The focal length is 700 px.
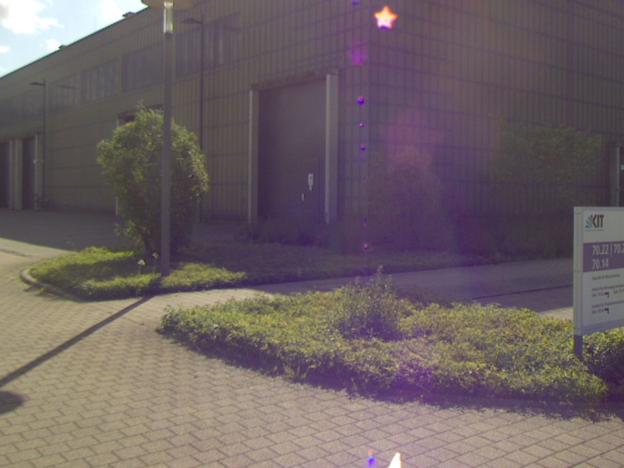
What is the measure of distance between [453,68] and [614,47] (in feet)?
36.3

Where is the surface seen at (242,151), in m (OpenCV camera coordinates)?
(-2.74, -3.17, 28.00)

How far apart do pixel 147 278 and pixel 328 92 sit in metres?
13.9

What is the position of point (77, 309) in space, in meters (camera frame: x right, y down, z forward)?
(-2.79, 0.85, 8.66)

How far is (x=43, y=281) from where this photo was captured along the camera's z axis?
10803 mm

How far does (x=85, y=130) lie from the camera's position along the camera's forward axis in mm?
41841

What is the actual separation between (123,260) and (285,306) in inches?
236

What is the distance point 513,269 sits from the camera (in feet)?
42.3

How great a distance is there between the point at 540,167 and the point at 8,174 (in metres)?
45.4

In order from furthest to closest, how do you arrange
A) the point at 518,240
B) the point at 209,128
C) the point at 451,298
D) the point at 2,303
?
the point at 209,128
the point at 518,240
the point at 2,303
the point at 451,298

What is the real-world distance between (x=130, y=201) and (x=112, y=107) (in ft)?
87.8

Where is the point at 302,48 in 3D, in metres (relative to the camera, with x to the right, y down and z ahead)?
(-0.34, -6.32, 24.62)

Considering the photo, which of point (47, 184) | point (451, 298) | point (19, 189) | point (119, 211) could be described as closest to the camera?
point (451, 298)

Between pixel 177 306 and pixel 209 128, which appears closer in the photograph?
pixel 177 306

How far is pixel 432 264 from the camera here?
1345cm

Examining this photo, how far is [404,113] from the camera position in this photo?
897 inches

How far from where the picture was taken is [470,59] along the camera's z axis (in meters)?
24.7

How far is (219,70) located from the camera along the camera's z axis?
96.1 ft

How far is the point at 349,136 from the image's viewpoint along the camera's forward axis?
74.5 feet

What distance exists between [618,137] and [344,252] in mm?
20724

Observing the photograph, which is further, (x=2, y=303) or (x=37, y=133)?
(x=37, y=133)

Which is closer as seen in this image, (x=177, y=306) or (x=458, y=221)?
(x=177, y=306)

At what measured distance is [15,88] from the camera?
2102 inches
